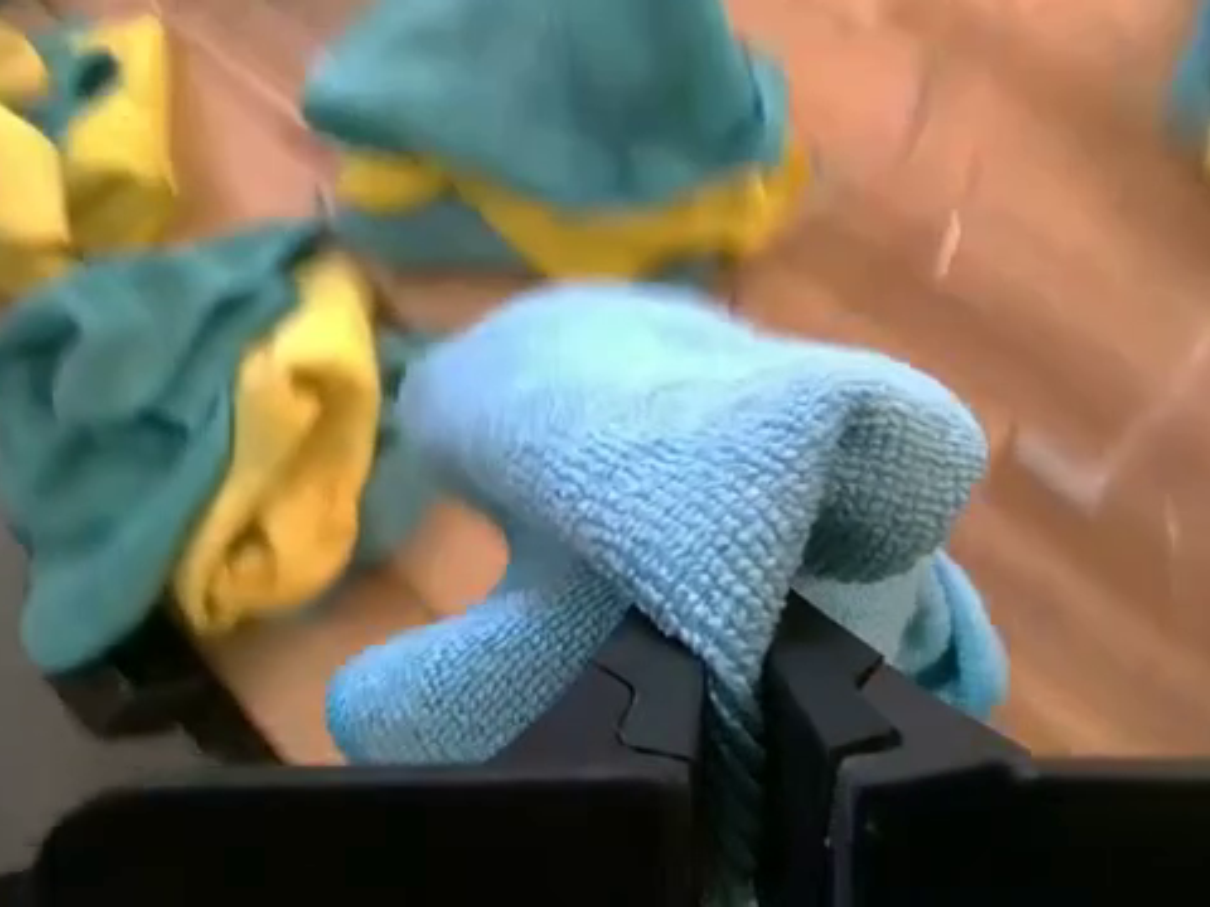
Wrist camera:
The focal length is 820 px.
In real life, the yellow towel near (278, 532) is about 16.5 cm long.
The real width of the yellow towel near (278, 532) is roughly 5.5 cm.
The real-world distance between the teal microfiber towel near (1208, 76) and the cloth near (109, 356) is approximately 47.4 cm.
